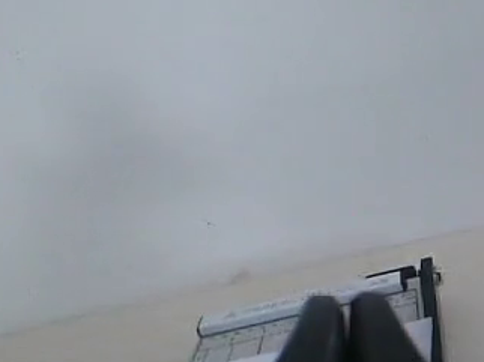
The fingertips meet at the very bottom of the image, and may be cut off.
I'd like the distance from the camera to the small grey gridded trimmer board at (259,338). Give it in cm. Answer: 54.8 cm
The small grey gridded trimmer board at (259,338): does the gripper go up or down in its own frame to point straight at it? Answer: down
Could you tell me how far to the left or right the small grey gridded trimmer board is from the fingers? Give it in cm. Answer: 6.2 cm left
